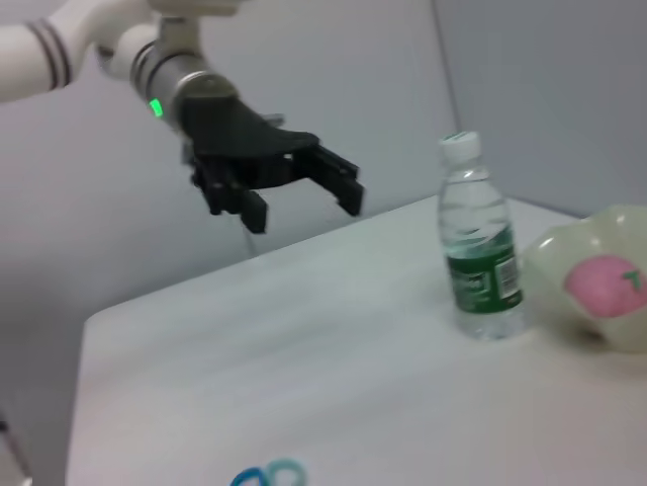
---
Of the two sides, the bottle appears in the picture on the right.
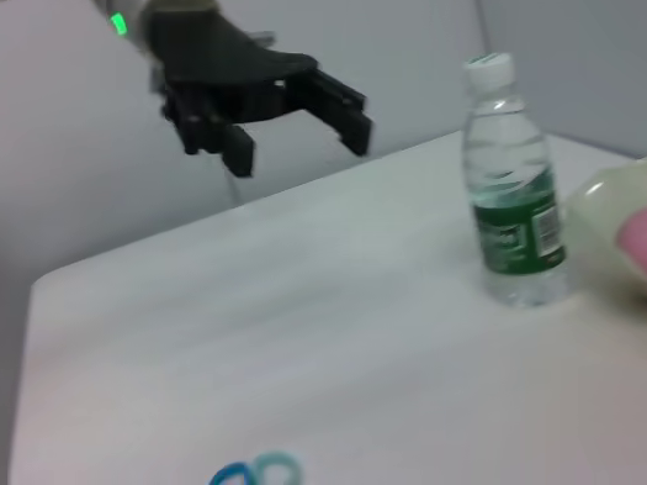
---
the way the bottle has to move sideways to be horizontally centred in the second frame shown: left.
